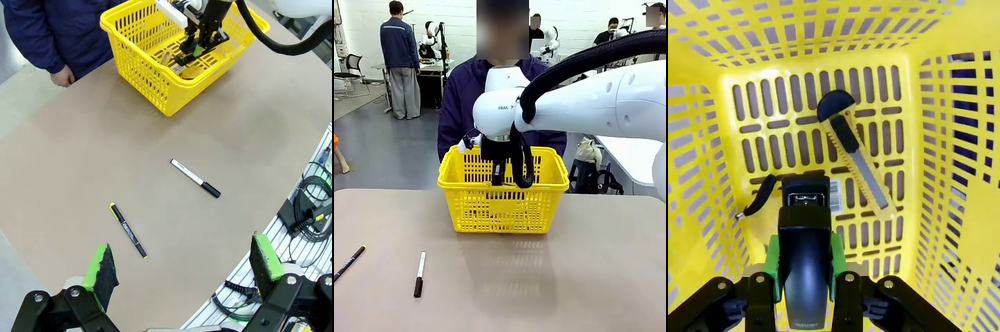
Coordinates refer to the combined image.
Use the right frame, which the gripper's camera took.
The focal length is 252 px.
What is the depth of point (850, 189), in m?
0.257
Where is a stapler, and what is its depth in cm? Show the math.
Pixel: (803, 245)
Opposite edges: (779, 252), (832, 250)
Apparent size = sqrt((832 - 779)^2 + (252 - 250)^2) = 53 px
Physical size ≈ 2.6 cm
Depth = focal length * physical size / apparent size = 252 * 2.6 / 53 = 12.4 cm
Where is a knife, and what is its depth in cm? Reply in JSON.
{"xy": [857, 156], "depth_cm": 23.3}
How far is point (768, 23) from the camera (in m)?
0.122
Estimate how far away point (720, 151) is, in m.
0.222
